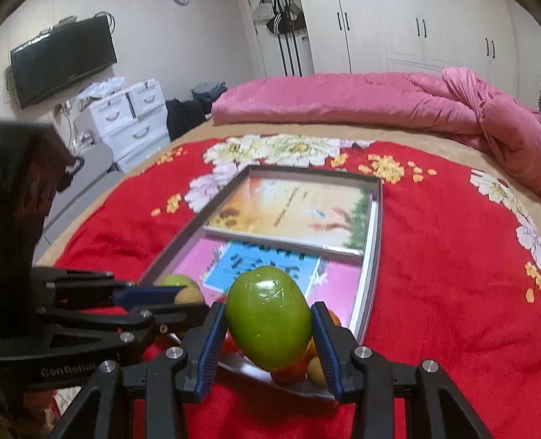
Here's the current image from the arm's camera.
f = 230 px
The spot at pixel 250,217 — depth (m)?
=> approx. 0.315 m
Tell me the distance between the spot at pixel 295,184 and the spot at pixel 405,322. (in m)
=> approx. 0.260 m
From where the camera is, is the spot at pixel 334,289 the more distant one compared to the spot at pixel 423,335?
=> yes
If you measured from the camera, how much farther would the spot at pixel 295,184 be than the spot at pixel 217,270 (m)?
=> approx. 0.107 m
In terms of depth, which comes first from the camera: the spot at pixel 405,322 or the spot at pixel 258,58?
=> the spot at pixel 405,322
